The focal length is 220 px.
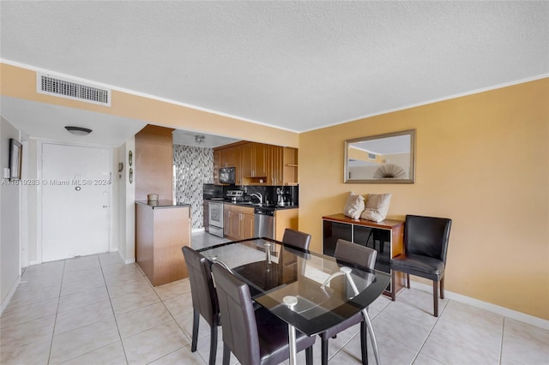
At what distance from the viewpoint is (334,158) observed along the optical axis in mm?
3820

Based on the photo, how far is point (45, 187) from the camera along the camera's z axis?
146 inches

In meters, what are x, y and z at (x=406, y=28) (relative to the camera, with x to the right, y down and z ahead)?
(0.89, -1.04, 1.49)

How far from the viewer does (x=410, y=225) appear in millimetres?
2805

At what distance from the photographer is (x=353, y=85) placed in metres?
2.37

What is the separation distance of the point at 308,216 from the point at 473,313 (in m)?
2.54

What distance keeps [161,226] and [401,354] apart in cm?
293

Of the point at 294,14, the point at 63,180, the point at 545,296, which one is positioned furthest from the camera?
the point at 63,180

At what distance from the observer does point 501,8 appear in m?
1.33

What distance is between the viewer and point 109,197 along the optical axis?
4270 millimetres

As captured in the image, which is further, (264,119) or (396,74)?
(264,119)

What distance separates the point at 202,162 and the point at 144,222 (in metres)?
3.15

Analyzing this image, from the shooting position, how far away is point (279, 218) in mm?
4211

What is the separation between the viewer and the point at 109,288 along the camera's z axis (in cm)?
283

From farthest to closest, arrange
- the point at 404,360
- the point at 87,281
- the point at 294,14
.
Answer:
1. the point at 87,281
2. the point at 404,360
3. the point at 294,14

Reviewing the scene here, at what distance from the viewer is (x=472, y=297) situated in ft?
8.23

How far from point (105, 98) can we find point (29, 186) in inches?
106

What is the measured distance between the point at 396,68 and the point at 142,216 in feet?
12.3

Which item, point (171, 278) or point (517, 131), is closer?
point (517, 131)

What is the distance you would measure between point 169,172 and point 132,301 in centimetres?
227

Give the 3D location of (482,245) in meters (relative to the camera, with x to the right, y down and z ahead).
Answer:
(2.31, 0.70, 2.45)

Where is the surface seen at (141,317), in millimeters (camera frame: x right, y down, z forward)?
(-1344, 1370, 2238)
